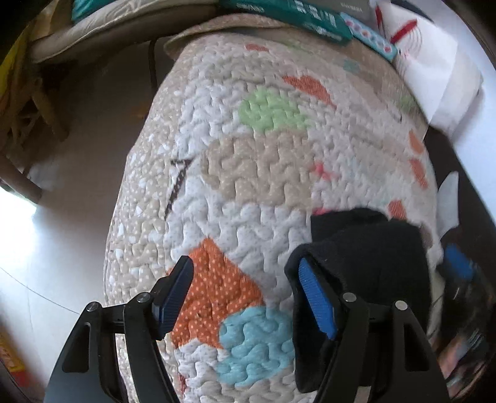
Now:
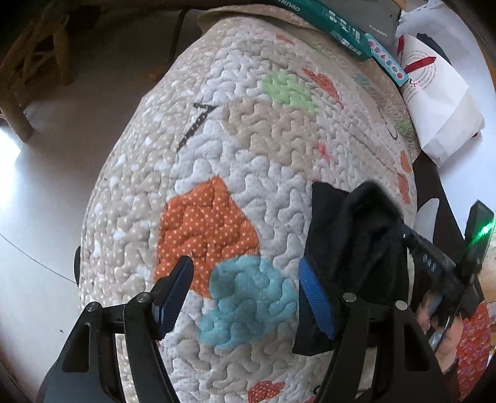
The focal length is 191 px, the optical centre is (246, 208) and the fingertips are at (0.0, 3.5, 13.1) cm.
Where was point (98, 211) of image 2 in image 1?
[112, 282]
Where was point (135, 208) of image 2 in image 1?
[141, 280]
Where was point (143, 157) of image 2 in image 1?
[137, 227]
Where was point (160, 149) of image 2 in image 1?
[149, 218]
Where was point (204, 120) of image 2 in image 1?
[184, 178]
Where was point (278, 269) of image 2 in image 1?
[285, 312]
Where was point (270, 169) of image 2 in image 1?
[262, 215]
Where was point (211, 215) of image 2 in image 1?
[210, 278]
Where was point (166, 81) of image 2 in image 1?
[144, 135]
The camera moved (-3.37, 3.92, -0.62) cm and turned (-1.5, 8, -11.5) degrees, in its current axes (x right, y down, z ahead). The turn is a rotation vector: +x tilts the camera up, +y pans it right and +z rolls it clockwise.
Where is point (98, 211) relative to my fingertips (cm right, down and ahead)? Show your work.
Match in image 1: (112, 282)
Lens distortion: too large to triangulate
Depth ≈ 13.7 cm
Right of the camera ≈ -13.7 cm
Down from the camera ≈ 0.3 cm
Offset = (right, down, depth) - fingertips = (-13.7, 0.3, 13.7) - (0.0, 3.5, 13.1) = (-13.7, -3.2, 0.6) cm
Between the fingers? no
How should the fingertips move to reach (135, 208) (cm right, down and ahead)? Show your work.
Match in image 1: (141, 280)
Lens distortion: too large to triangulate
Depth ≈ 13.8 cm
Right of the camera ≈ -9.1 cm
Down from the camera ≈ 0.0 cm
Offset = (right, down, depth) - fingertips = (-9.1, 0.0, 13.8) - (0.0, 3.5, 13.1) = (-9.1, -3.5, 0.7) cm
Between the fingers? no
